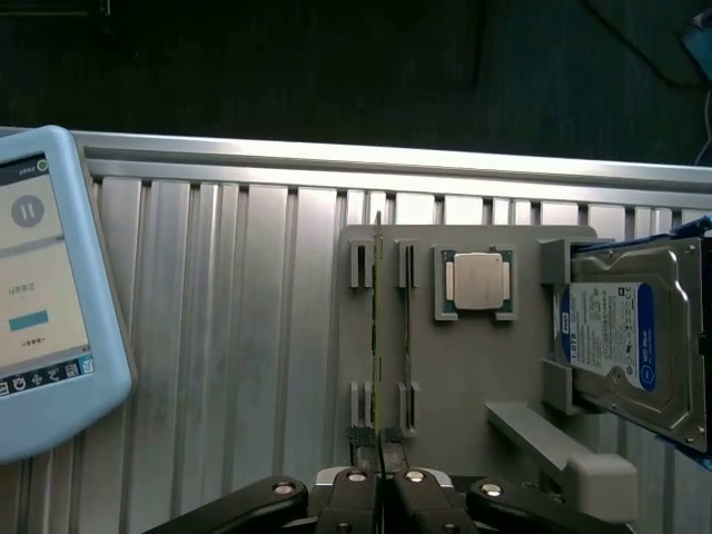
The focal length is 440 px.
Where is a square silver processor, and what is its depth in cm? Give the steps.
Location: (478, 273)
Opposite edges: (476, 252), (479, 309)
Apparent span = √((479 − 476)² + (309 − 252)²) = 57 px
Physical span ≈ 4.3 cm
Distance from the camera = focal length × physical span ÷ apparent span = 440 × 4.3 ÷ 57 = 33.2 cm
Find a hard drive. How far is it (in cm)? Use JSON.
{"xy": [631, 314], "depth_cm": 24.8}
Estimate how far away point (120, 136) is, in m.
0.352
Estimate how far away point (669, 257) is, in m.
0.220
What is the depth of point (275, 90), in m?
1.220
